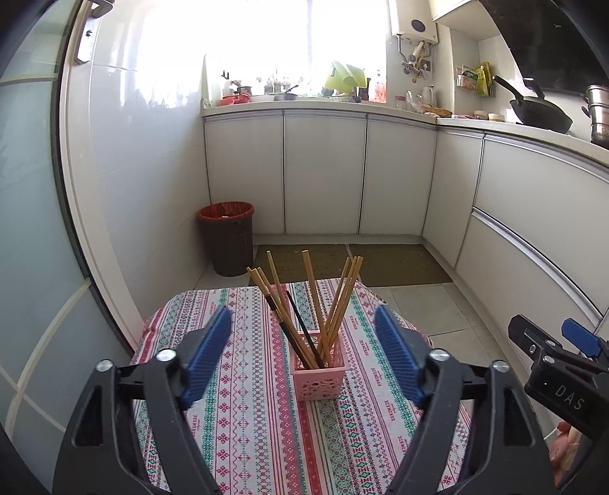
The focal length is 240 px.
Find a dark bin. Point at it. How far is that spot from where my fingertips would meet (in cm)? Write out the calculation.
Where the fingertips would meet: pixel (304, 310), depth ≈ 13.1 cm
Dark bin: pixel (230, 237), depth ≈ 98.6 cm
Forward = object depth − fingertip depth = 98.6 − 13.1 = 85.5 cm
Right of the fingertips ≈ -32.2 cm
Down from the fingertips ≈ -8.3 cm
Distance = √(forward² + right² + down²) = √(85.5² + (-32.2)² + (-8.3)²) = 91.7 cm
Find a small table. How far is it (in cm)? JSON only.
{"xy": [243, 437], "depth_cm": 26.0}
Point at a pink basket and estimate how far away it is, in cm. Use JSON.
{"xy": [318, 374], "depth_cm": 27.8}
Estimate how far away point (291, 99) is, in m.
1.27
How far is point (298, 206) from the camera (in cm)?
121.4
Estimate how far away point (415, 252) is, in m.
1.28
